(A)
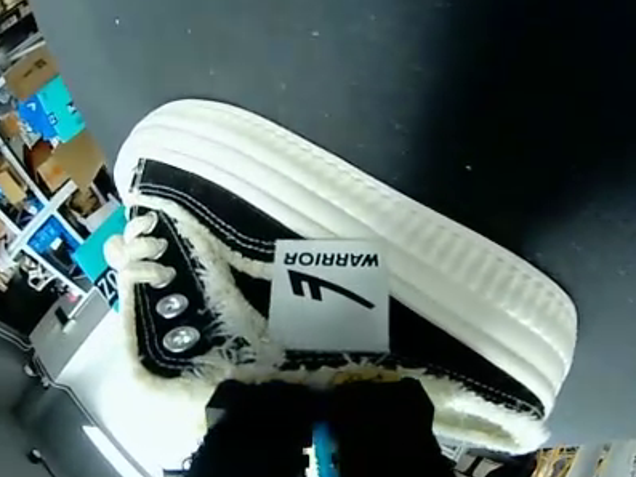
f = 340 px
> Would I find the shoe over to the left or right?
Left
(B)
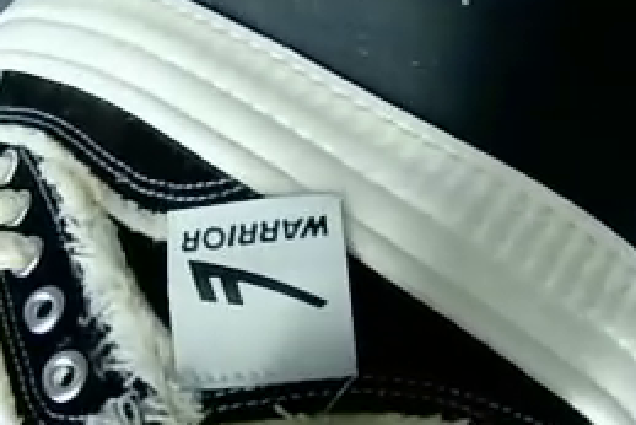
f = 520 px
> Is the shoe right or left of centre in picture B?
Right
